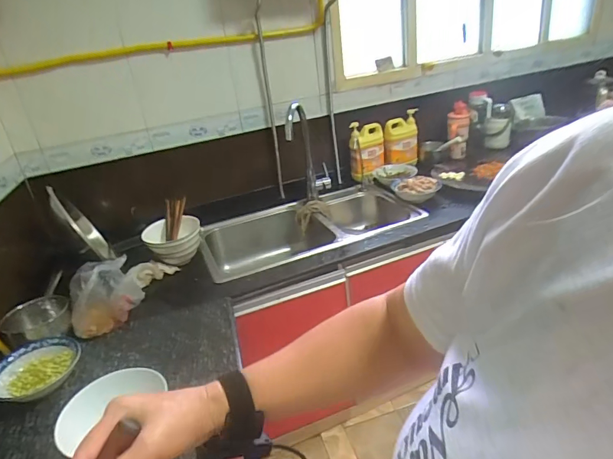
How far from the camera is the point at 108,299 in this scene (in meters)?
1.061

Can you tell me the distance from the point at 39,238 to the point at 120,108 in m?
0.514

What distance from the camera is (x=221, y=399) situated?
0.381m

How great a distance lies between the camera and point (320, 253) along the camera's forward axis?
4.361 feet

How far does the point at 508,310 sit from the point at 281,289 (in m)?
1.047

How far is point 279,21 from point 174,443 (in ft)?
4.624

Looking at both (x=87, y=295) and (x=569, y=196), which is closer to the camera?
(x=569, y=196)

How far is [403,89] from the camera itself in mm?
1869

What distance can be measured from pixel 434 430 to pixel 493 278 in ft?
0.303

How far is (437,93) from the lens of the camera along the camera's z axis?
193.2 cm

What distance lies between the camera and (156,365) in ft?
3.126

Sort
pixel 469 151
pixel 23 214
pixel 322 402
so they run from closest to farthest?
pixel 322 402 < pixel 23 214 < pixel 469 151

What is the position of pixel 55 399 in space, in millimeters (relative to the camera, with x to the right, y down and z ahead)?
(-528, 359, 895)

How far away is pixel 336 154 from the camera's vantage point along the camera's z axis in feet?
6.378

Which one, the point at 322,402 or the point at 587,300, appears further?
the point at 322,402

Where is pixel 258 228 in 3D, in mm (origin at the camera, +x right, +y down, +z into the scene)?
(-189, -3, 1669)

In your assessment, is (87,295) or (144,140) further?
(144,140)

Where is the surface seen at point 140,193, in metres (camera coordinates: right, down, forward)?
(-0.634, -0.139, 1.622)

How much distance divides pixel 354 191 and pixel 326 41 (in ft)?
2.241

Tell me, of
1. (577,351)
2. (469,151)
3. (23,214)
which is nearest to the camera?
(577,351)

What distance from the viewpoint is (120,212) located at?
163.9 centimetres

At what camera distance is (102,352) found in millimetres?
1034

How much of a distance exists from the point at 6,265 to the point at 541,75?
7.730 ft
